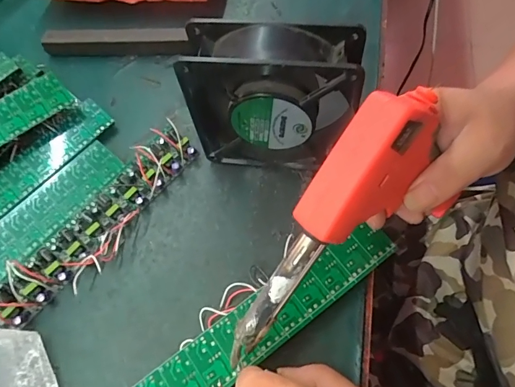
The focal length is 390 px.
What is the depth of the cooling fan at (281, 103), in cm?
29.8
